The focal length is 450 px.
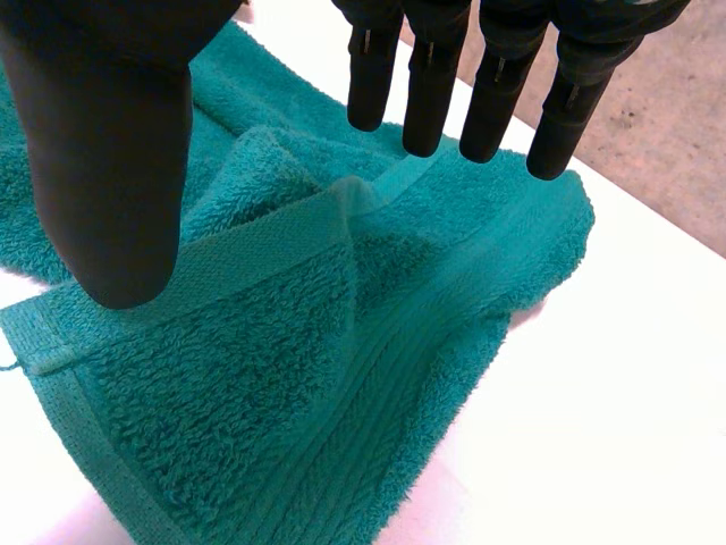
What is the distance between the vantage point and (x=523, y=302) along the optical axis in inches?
12.15

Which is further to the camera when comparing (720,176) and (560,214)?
(720,176)

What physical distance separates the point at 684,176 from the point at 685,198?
27 mm

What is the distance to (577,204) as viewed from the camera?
355 mm

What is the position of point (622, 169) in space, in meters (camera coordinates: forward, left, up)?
(0.580, -0.344, 0.129)

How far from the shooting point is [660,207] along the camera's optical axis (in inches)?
22.34

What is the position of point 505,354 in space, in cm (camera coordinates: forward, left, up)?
(29.0, -9.5, -5.6)

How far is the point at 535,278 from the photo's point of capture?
31.9cm

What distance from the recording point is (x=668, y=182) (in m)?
0.553

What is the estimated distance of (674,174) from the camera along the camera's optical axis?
54.6cm

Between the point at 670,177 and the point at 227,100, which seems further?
the point at 670,177

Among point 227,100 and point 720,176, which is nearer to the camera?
point 227,100

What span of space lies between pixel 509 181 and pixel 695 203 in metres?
0.326

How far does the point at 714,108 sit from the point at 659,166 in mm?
79

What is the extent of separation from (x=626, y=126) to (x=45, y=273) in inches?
24.61

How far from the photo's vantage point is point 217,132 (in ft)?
1.137

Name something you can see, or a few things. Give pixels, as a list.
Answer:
- towel [340,376]

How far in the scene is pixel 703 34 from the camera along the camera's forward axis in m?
0.482
